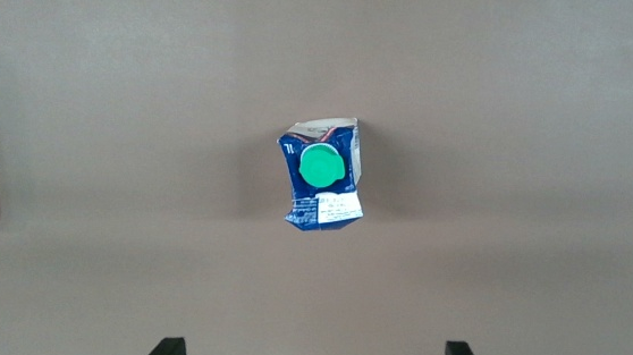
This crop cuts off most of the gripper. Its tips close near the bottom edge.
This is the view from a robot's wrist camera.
Prompt: Which vertical adjustment, up or down in the camera picture, aims the jaws straight at the green cap?
Response: up

Prompt: Tell me the along-axis distance from the gripper's tips to the green cap. (Unit: cm)
Response: 17.7 cm

